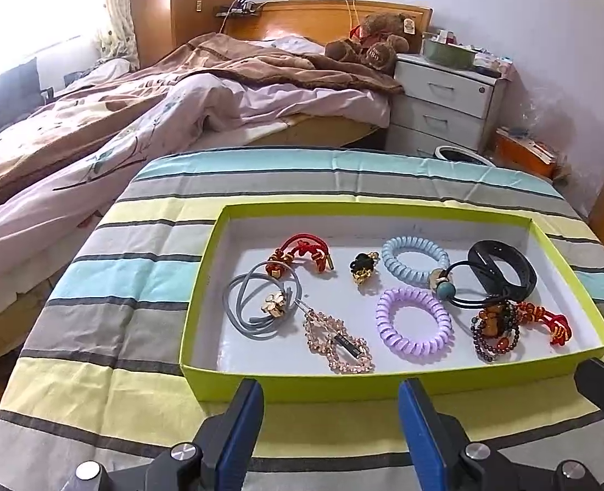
Estimate the distance from the camera to the striped cloth located at (316, 475). [millimetres] Roughly is fine.
Answer: Around 134 mm
Using depth, how far is point (457, 433) from the shallow lime-green box located at (283, 390), in millimetres? Roughly is fine.
Answer: Around 98 mm
What distance is the shallow lime-green box located at (283, 390) from the camera at, in millimetres? Roughly is fine.
Answer: Around 154 mm
What's the camera depth reading for point (457, 391), in millimetres? Roughly is fine.
Answer: Around 164 mm
What distance is point (113, 434) from the camera at, in millimetres? Roughly is fine.
Answer: Around 143 mm
How far do you reckon the striped cloth located at (316, 475) is from point (457, 391), in millimetres? Roughly is fine.
Answer: Around 93 mm
Does the camera see point (405, 236) at a greater distance than point (457, 433)? Return a boolean.
Answer: True
Figure out the depth difference between point (361, 73) and the closer point (563, 321)
[millimetres] Roughly is fine.
Answer: Around 1014 mm
